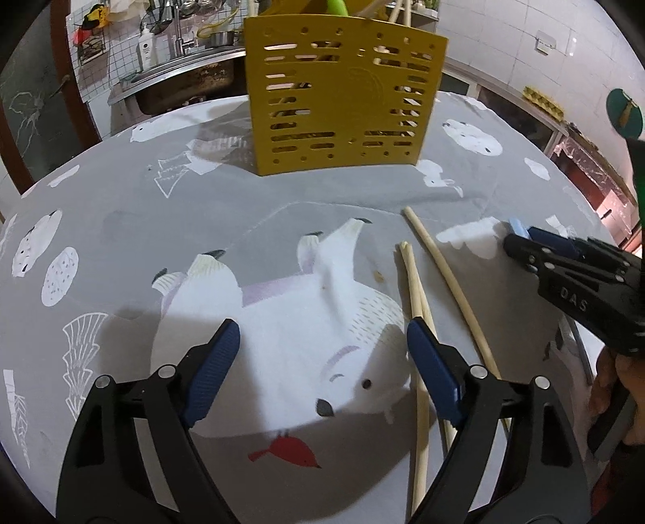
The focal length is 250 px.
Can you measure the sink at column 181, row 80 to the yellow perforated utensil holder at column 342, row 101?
Straight line: 92.2 centimeters.
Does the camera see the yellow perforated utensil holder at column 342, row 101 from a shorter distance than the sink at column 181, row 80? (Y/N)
Y
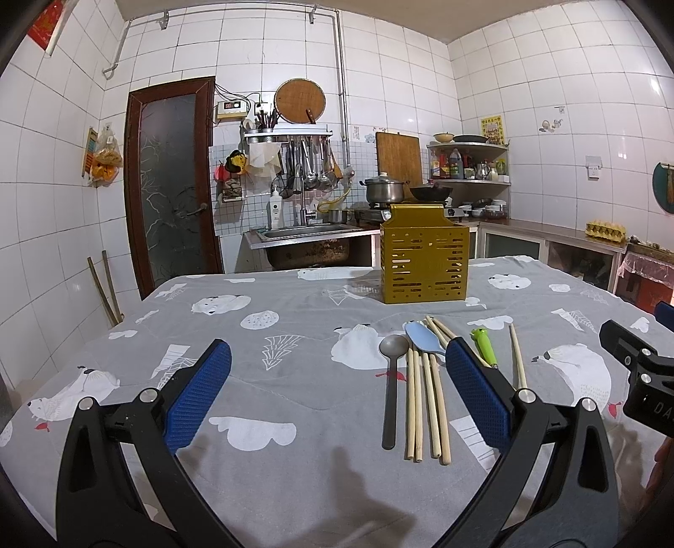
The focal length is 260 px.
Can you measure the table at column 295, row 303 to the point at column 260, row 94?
Straight line: 164.8 centimeters.
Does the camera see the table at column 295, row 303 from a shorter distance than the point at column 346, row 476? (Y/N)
N
